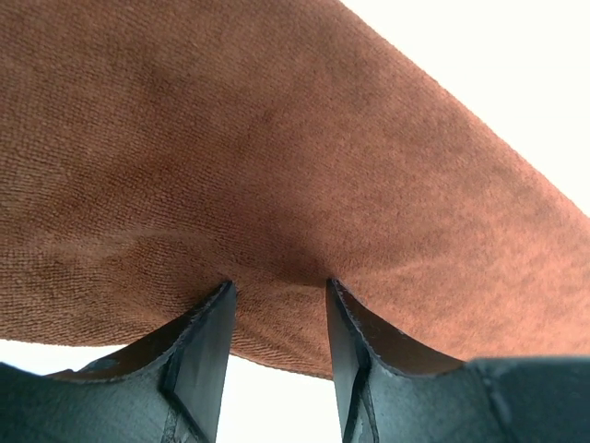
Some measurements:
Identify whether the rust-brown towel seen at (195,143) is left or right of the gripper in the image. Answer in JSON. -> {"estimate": "left"}
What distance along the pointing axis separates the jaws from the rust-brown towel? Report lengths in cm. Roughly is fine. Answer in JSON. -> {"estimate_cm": 1}
